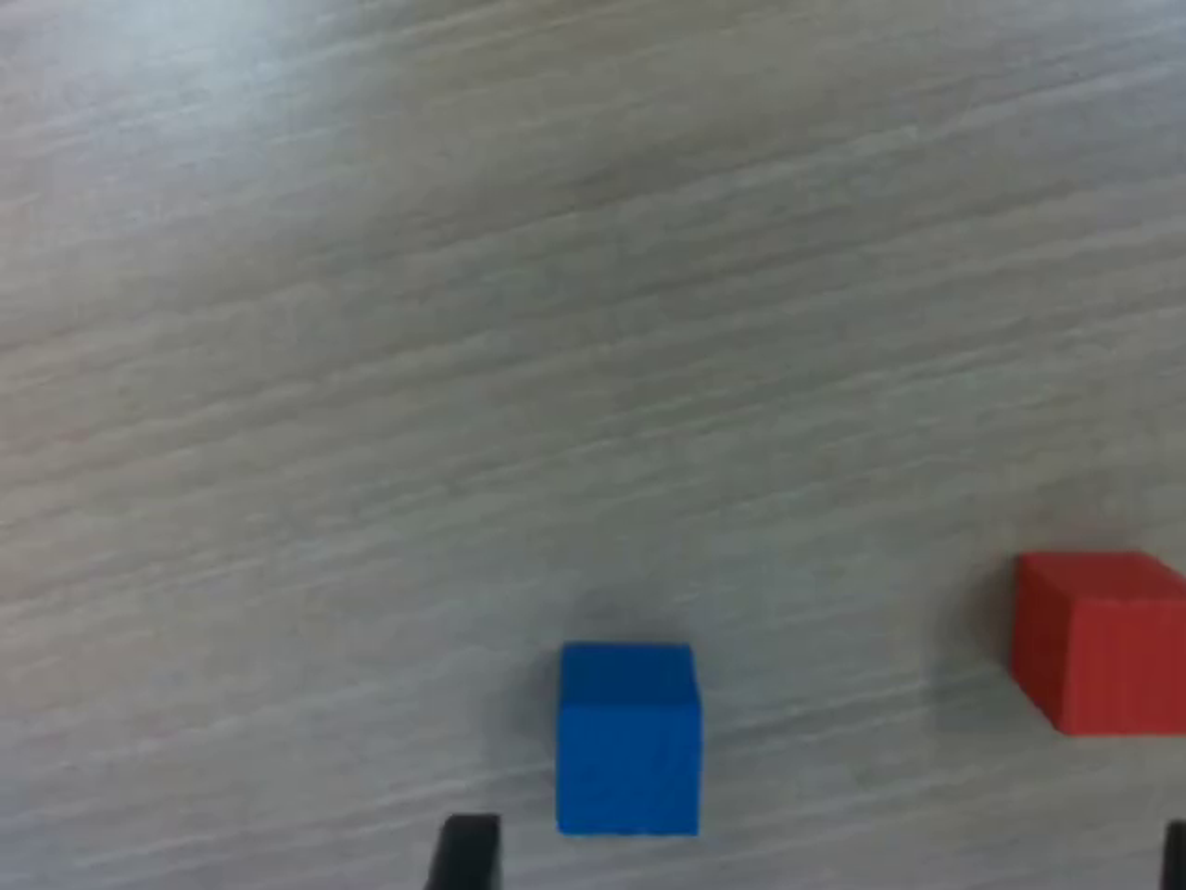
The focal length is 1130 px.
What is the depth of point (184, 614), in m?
0.22
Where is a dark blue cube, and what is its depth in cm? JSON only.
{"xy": [632, 727], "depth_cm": 19.7}
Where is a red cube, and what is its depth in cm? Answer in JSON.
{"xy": [1101, 616], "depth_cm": 19.3}
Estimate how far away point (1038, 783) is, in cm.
22.8
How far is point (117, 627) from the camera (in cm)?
22.0
